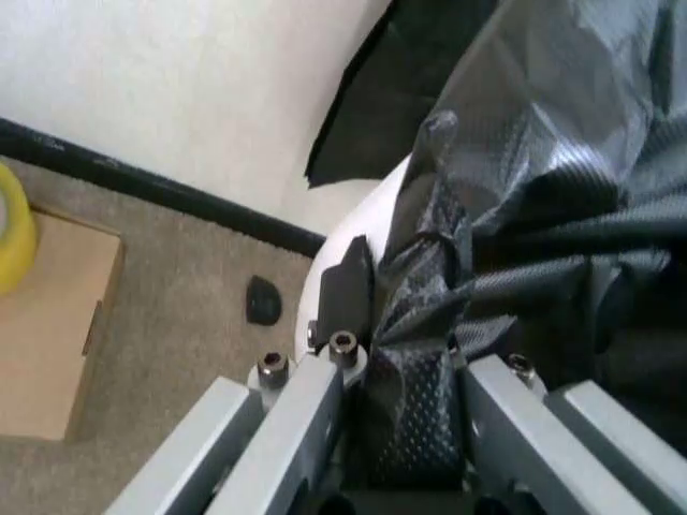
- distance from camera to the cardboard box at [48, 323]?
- 36.9 cm
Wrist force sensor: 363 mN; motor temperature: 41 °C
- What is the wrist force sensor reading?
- 363 mN
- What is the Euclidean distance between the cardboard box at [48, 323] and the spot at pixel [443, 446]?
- 44.6 cm
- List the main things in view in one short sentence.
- There is a metal gripper, shiny black plastic, a cardboard box, a yellow roll, a small dark piece on the carpet and a pale wall with a black trim.
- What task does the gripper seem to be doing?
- Gripping crumpled black plastic material
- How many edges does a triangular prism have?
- Nine edges
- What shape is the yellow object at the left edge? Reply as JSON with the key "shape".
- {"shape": "round"}
